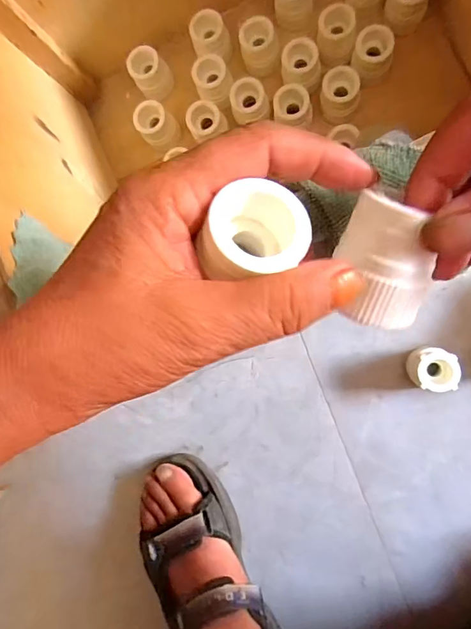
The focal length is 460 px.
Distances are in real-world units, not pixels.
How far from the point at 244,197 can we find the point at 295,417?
1.199ft

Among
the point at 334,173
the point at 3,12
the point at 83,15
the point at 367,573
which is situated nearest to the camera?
the point at 334,173

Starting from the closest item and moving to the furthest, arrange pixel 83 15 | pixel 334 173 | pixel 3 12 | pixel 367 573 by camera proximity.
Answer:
pixel 334 173, pixel 3 12, pixel 83 15, pixel 367 573

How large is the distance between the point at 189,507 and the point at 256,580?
110mm

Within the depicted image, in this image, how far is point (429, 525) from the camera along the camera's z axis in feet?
1.485

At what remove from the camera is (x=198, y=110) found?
1.480 ft

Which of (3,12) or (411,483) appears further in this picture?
(411,483)

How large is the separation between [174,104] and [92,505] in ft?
1.523

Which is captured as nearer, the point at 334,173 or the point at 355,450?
the point at 334,173

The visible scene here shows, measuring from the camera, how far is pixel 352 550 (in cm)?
47.3

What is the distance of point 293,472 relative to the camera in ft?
1.577

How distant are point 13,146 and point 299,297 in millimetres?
279

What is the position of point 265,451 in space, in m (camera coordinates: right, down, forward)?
(0.032, 0.145, 0.484)

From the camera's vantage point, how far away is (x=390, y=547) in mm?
464

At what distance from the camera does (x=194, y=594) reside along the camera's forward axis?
418 mm

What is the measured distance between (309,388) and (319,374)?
18mm

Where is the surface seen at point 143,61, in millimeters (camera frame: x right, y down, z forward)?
(-93, -256, 464)

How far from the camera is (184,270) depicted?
0.146 metres

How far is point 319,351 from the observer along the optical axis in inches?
18.69

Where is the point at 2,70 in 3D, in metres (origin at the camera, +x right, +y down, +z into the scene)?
(-0.179, -0.188, 0.353)

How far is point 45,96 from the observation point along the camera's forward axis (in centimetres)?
41.6

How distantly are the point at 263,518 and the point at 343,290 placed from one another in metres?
0.404
